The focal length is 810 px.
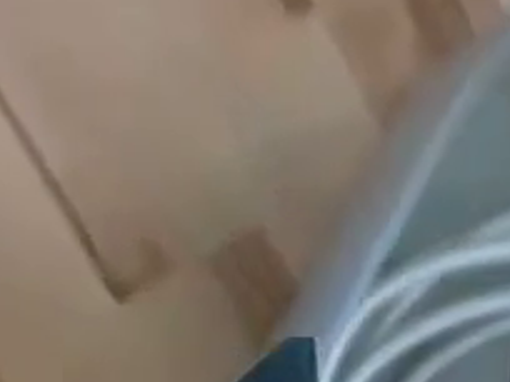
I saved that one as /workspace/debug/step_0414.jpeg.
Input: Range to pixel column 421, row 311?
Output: Roughly 20.3 cm.
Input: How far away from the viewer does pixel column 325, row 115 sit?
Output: Roughly 23.1 cm.
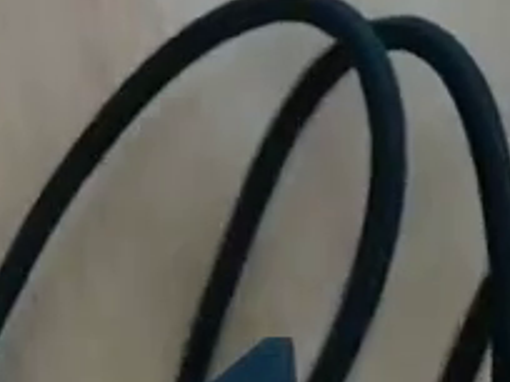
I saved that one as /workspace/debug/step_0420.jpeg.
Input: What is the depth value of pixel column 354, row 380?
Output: Roughly 14.8 cm.
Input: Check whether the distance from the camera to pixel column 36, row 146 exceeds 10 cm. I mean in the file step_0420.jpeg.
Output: Yep.
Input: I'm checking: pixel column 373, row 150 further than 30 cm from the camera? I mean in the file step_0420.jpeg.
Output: Nope.
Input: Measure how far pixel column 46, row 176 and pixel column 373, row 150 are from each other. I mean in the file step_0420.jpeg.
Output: Roughly 6.1 cm.
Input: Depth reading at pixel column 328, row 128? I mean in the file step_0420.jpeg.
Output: Roughly 14.8 cm.
